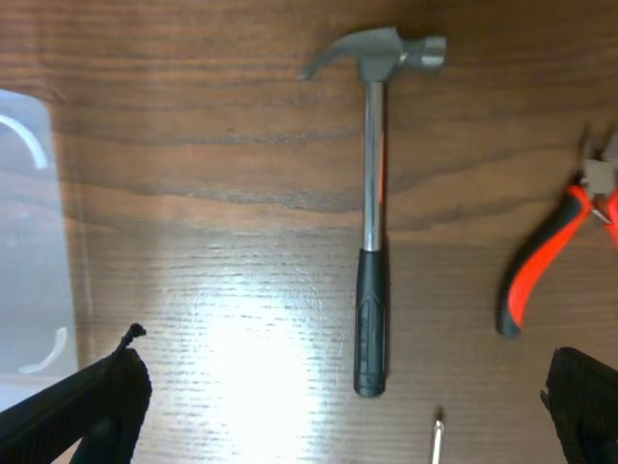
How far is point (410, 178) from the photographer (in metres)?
0.204

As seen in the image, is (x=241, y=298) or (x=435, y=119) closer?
(x=435, y=119)

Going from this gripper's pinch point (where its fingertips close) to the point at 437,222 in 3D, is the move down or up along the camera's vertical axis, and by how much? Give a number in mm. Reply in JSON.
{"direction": "up", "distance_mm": 39}

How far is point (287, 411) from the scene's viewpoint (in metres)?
0.242

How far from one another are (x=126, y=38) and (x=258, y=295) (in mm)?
144

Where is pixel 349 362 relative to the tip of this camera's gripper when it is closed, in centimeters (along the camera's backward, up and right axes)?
(-13.5, -3.8, 1.5)

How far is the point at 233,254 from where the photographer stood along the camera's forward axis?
0.742 ft

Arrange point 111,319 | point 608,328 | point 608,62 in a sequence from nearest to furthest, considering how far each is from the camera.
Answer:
1. point 608,62
2. point 608,328
3. point 111,319

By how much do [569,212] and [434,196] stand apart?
0.064m

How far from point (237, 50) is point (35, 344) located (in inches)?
8.00

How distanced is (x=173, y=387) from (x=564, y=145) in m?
0.247

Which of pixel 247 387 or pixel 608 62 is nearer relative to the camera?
pixel 608 62

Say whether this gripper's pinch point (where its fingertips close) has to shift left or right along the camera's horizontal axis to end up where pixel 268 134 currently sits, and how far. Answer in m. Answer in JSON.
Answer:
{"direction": "left", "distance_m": 0.028}

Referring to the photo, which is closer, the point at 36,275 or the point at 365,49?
the point at 365,49

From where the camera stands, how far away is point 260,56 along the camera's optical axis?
20.3 cm

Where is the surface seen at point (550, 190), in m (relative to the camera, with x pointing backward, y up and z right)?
(-0.196, 0.021, 0.119)

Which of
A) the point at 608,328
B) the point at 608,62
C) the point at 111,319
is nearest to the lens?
the point at 608,62

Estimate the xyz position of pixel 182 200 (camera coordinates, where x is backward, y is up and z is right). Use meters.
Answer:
(-0.224, 0.017, -0.066)

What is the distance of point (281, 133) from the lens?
20.9 cm

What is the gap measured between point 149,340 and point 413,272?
153mm

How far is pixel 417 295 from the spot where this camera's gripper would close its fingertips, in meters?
0.131

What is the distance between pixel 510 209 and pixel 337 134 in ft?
0.307

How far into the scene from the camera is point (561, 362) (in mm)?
84

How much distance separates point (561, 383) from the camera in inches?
3.29

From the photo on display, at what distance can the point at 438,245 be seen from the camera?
20.9 centimetres

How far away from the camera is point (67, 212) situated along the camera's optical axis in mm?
234

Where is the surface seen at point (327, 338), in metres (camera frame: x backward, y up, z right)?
(-0.229, -0.058, 0.011)
